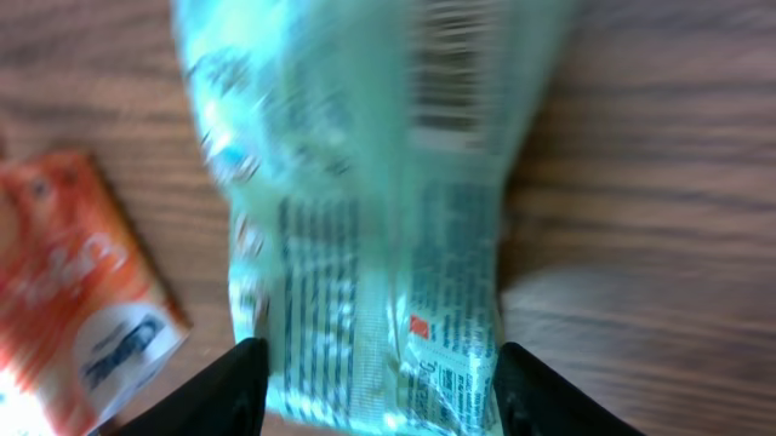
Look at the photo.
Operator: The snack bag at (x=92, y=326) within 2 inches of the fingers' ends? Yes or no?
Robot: No
